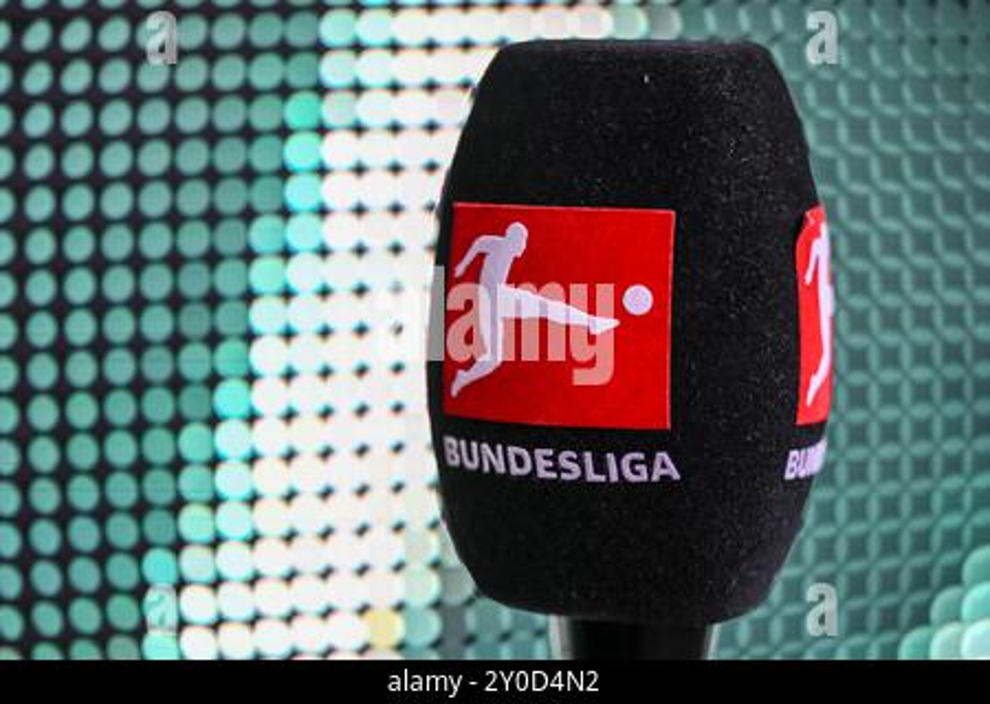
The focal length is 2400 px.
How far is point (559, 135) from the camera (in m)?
0.497
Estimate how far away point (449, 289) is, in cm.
51.2
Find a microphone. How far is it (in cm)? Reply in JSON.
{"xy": [630, 339], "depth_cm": 48.8}
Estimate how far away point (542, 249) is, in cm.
49.2
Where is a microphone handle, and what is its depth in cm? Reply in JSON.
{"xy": [630, 641], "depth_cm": 51.7}
